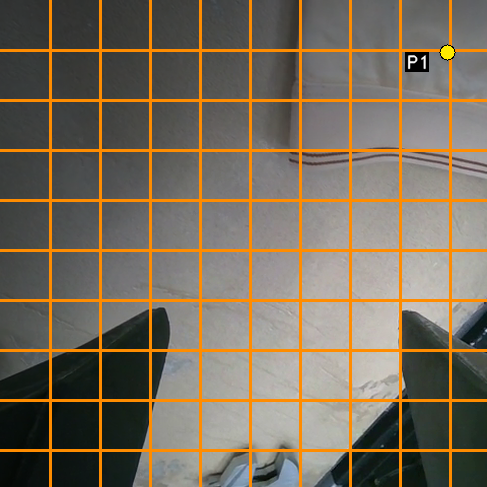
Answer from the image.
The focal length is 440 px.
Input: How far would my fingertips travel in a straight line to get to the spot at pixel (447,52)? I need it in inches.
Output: 5.4
